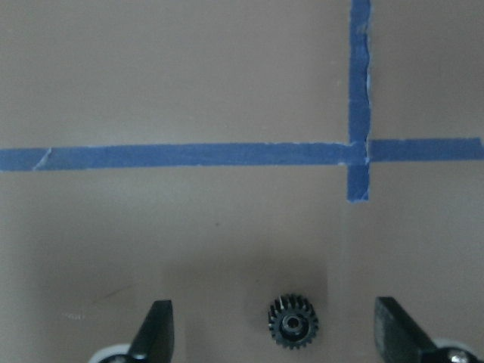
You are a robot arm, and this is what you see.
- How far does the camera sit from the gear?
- 15.8 cm
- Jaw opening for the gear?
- 2.2 cm
